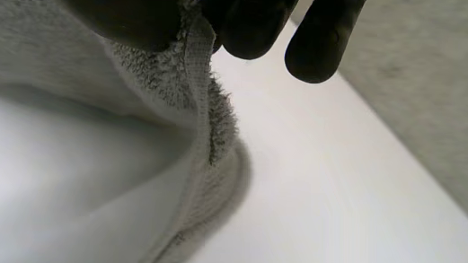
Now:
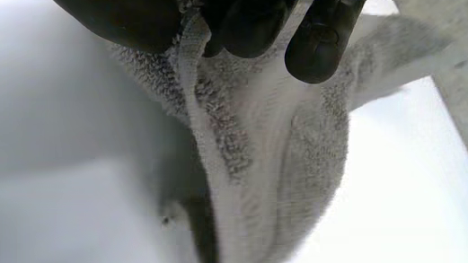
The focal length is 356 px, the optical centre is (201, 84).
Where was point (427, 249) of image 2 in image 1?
[353, 222]
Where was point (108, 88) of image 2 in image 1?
[64, 170]
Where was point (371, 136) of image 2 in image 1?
[287, 147]
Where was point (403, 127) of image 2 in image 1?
[320, 132]
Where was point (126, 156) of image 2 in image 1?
[85, 210]
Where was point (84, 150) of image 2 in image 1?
[56, 213]
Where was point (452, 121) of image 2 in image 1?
[372, 113]
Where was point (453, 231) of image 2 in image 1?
[380, 202]
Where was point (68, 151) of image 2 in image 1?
[46, 216]
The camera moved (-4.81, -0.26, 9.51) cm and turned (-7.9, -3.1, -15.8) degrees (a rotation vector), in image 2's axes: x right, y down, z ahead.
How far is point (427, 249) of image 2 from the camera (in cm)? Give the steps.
In image 1: (353, 222)
Lens distortion: small
With the camera's turn undone = (353, 222) rotated by (7.9, 3.1, 15.8) degrees = (332, 208)
Parallax in x = 332 - 427 = -95 px
Pixels from centre = 332 - 201 = 131 px
Depth = (focal length * move right - pixels from centre * move ahead) / parallax = (356 * (-4.81) - 131 * 9.51) / (-95) = (-1712.36 - 1245.81) / (-95) = -2958.17 / (-95) = 31.1 cm
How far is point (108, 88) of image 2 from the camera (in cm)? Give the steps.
In image 1: (64, 170)
Lens distortion: small
With the camera's turn undone = (64, 170) rotated by (7.9, 3.1, 15.8) degrees = (77, 83)
Parallax in x = 77 - 108 = -31 px
Pixels from centre = 77 - 201 = -124 px
Depth = (focal length * move right - pixels from centre * move ahead) / parallax = (356 * (-4.81) - (-124) * 9.51) / (-31) = (-1712.36 - (-1179.24)) / (-31) = -533.12 / (-31) = 17.2 cm
